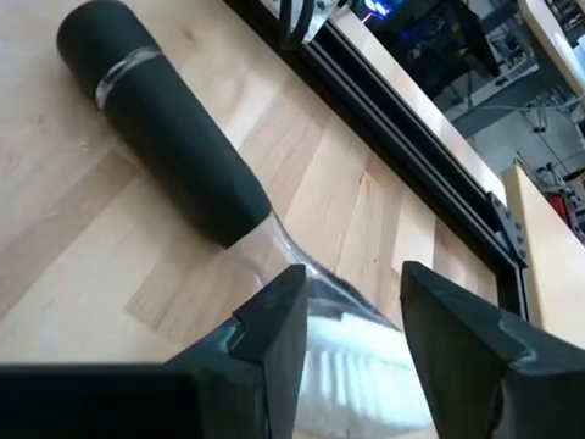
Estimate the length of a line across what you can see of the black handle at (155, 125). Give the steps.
True span ≈ 3.5 cm
Opposite edges: (129, 145), (194, 96)
Span in the image = sqrt((194 - 129)^2 + (145 - 96)^2) = 81 px
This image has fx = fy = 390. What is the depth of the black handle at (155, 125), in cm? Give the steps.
Distance from the camera = focal length * true span / span in the image = 390 * 3.5 / 81 = 16.9 cm
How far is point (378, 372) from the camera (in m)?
0.185
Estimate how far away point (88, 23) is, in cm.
15.8
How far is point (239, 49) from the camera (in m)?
0.264
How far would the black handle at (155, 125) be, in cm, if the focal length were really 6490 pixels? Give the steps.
Distance from the camera = focal length * true span / span in the image = 6490 * 3.5 / 81 = 280.4 cm
